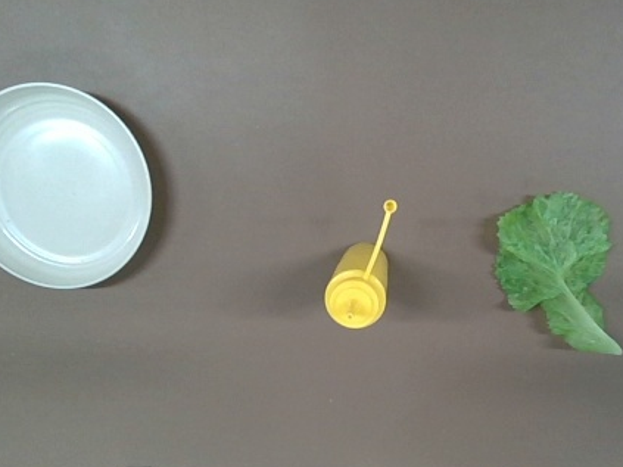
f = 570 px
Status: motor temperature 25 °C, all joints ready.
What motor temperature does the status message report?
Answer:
The status message reports a motor temperature of 25 °C.
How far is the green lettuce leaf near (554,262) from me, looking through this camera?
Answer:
About 0.525 meters
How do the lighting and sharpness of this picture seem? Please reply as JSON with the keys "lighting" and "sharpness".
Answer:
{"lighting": "soft and fairly dim, with gentle shadows", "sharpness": "slightly soft, but objects are easy to make out"}
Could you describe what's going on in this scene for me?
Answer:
Three things are spread out across a plain grayish-brown surface. There is a pale round dish on the left, a yellow squeeze bottle with a strap-like cap near the middle, and a green leafy piece with a pale stem on the right.
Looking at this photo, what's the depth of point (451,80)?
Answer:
About 0.538 meters
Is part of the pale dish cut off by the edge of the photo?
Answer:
Yes, the dish runs past the left edge of the photo.
